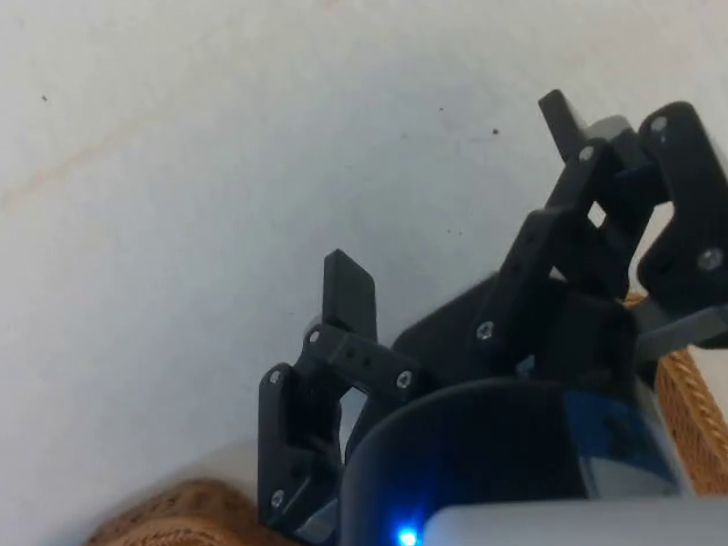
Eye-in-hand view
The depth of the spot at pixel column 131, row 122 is 38 cm.
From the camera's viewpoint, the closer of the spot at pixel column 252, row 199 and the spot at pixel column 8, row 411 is the spot at pixel column 252, row 199.
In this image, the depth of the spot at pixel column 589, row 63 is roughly 36 cm.
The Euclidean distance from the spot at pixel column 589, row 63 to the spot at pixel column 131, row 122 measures 24 cm.
